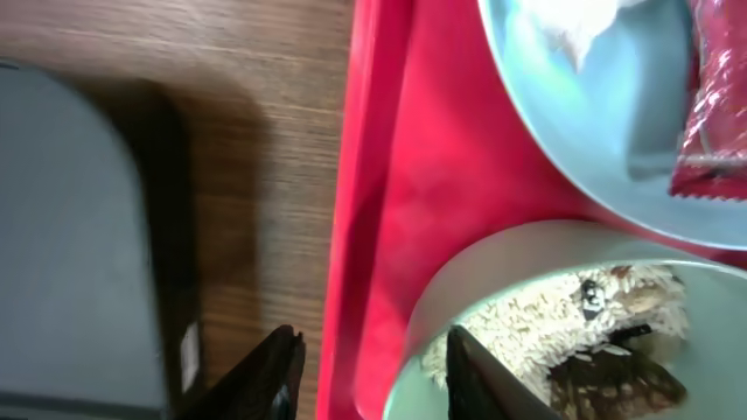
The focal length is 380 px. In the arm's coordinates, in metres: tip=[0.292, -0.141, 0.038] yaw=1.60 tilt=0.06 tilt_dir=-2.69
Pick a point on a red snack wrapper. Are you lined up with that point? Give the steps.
Red snack wrapper: at (709, 176)
Spot straight below the gripper: (375, 254)
Error right in the picture: about 0.098 m
Error up in the picture: about 0.036 m
Picture right, in the arm's axes = (cos(yaw), sin(yaw)) = (cos(1.60), sin(1.60)) = (-0.029, 1.000)
Picture up, in the arm's axes = (-sin(yaw), cos(yaw)) = (-1.000, -0.029)
Move = error right * picture right + error up * picture up = 0.098 * (-0.029, 1.000) + 0.036 * (-1.000, -0.029) = (-0.039, 0.097) m
Target = tip + move = (0.292, -0.141) + (-0.039, 0.097) = (0.253, -0.044) m
Distance to move = sqrt((-0.039)^2 + 0.097^2) = 0.105 m
Lined up (within 0.02 m)? 0.105 >= 0.02, so no
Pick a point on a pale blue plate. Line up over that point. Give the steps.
Pale blue plate: at (602, 114)
Spot straight below the gripper: (375, 254)
Error right in the picture: about 0.068 m
Error up in the picture: about 0.052 m
Picture right, in the arm's axes = (cos(yaw), sin(yaw)) = (cos(1.60), sin(1.60)) = (-0.029, 1.000)
Picture up, in the arm's axes = (-sin(yaw), cos(yaw)) = (-1.000, -0.029)
Move = error right * picture right + error up * picture up = 0.068 * (-0.029, 1.000) + 0.052 * (-1.000, -0.029) = (-0.054, 0.066) m
Target = tip + move = (0.292, -0.141) + (-0.054, 0.066) = (0.238, -0.075) m
Distance to move = sqrt((-0.054)^2 + 0.066^2) = 0.085 m
Already lined up (within 0.02 m)? 0.085 >= 0.02, so no
